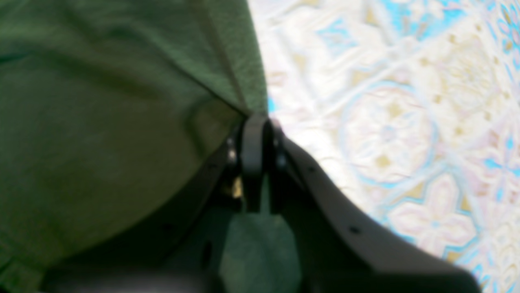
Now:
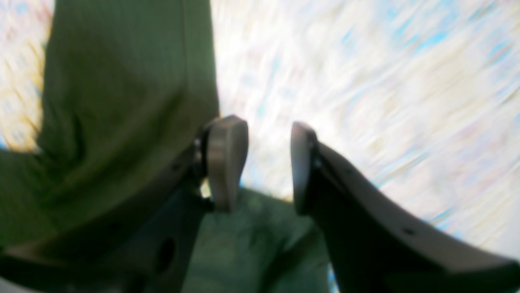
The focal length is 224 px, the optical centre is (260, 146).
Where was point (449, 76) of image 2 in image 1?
[469, 68]
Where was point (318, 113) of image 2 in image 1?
[309, 121]
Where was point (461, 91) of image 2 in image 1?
[486, 85]
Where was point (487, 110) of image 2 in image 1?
[519, 106]
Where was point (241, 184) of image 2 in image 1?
hidden
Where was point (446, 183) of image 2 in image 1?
[476, 198]
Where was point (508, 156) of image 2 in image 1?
out of view
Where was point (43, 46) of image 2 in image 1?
out of view
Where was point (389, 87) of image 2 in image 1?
[395, 85]
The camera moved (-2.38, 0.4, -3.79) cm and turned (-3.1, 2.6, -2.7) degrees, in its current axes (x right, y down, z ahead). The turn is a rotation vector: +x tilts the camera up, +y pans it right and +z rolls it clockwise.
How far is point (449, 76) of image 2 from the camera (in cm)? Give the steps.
Match in image 1: (469, 68)
Lens distortion: small
With the camera's turn undone = (469, 68) rotated by (3.1, -2.6, 2.7) degrees = (458, 67)
Parallax in x = 458 - 449 = 9 px, too small to triangulate
Estimated depth ~ 24.0 cm
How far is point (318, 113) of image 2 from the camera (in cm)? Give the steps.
Match in image 1: (309, 121)
Lens distortion: small
With the camera's turn undone = (309, 121) rotated by (3.1, -2.6, 2.7) degrees = (300, 111)
Parallax in x = 300 - 318 = -18 px
Pixels from centre = 300 - 260 = 40 px
Depth = (focal length * move right - pixels from centre * move ahead) / parallax = (224 * (-2.38) - 40 * (-3.79)) / (-18) = (-533.12 - (-151.6)) / (-18) = -381.52 / (-18) = 21.2 cm
